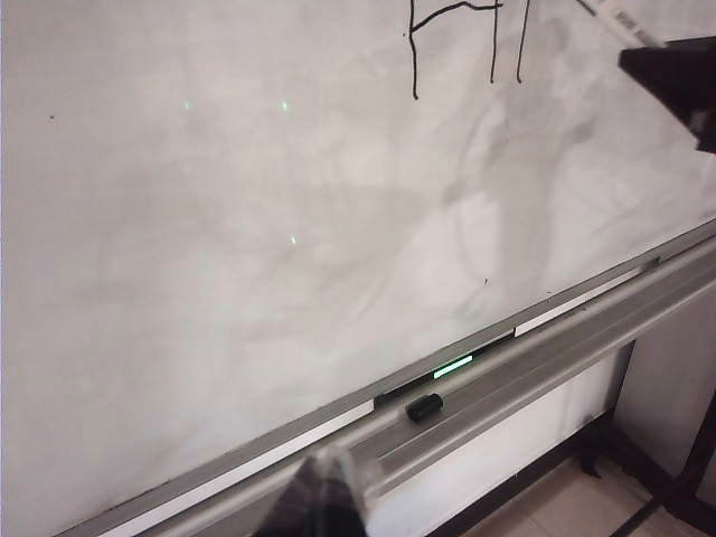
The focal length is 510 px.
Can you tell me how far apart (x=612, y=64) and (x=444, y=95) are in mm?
193

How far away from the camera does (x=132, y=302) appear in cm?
29.3

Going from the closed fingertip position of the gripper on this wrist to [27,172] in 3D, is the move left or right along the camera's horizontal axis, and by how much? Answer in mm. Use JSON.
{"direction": "left", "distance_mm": 149}

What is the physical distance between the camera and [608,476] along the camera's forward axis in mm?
1519

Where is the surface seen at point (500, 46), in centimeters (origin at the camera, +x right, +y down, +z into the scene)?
(9.5, -16.0, 36.5)

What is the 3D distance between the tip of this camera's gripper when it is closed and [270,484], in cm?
34.8

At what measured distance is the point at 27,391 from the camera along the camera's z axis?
28.1cm

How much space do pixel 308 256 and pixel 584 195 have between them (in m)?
0.312

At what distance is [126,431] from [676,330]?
4.369ft

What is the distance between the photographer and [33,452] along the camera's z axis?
29.9 centimetres

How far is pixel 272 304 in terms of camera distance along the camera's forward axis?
351 mm

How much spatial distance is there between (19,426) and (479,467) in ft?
3.882

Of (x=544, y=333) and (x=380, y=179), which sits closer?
(x=380, y=179)

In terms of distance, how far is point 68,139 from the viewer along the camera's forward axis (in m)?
0.240

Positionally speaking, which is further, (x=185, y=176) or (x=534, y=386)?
(x=534, y=386)

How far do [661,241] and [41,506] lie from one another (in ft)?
2.316

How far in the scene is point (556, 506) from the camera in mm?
1450

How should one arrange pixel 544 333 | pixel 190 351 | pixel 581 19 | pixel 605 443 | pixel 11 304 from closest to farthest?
pixel 11 304 → pixel 190 351 → pixel 581 19 → pixel 544 333 → pixel 605 443

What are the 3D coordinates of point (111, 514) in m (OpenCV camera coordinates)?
(-0.175, 0.167, 0.348)

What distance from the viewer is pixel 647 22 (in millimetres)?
446

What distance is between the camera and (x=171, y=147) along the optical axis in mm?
268

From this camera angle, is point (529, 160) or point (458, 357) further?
point (458, 357)

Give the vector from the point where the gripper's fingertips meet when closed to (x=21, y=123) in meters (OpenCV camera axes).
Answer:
(-0.145, -0.103, 0.132)

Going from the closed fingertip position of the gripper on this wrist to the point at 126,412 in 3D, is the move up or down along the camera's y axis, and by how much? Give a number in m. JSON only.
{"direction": "down", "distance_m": 0.052}

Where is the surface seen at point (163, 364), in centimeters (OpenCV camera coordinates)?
(-12.9, 6.0, 32.3)

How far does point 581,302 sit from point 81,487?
0.526 m

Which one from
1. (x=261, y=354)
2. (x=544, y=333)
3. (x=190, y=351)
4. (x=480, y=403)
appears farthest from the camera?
(x=544, y=333)
